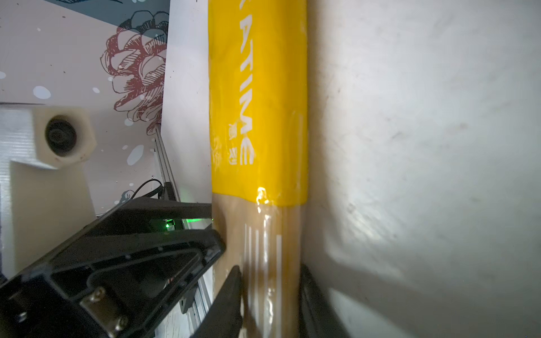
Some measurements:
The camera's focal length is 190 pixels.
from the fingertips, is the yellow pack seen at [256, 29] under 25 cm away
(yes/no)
Yes.

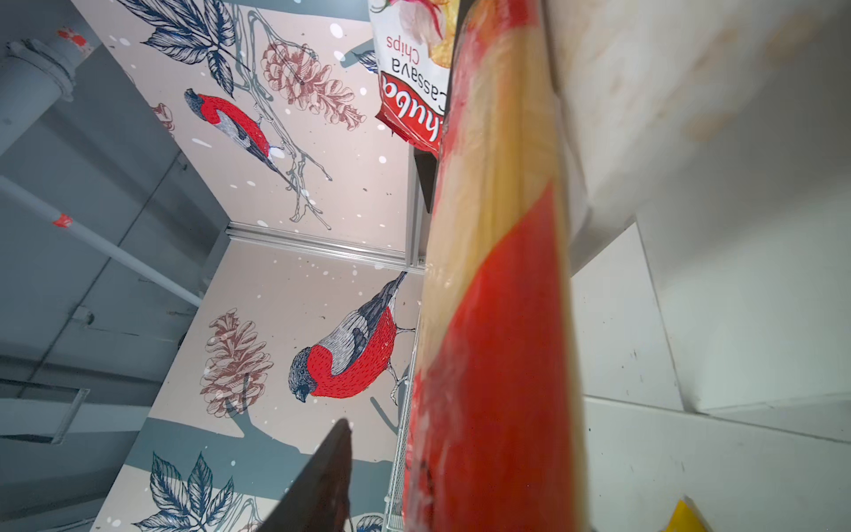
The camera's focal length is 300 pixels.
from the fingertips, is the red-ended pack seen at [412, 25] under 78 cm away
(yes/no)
Yes.

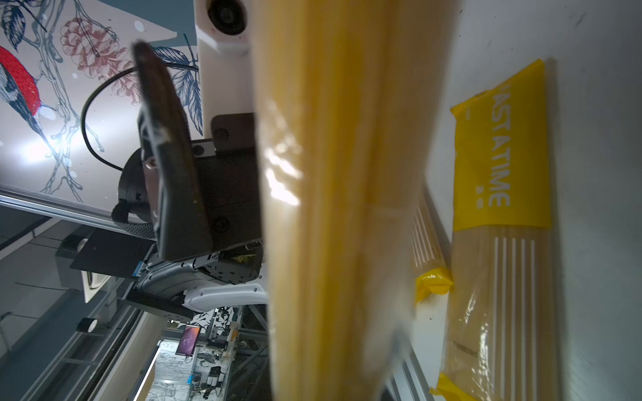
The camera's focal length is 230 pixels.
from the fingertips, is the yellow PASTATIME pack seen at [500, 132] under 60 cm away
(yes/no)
Yes.

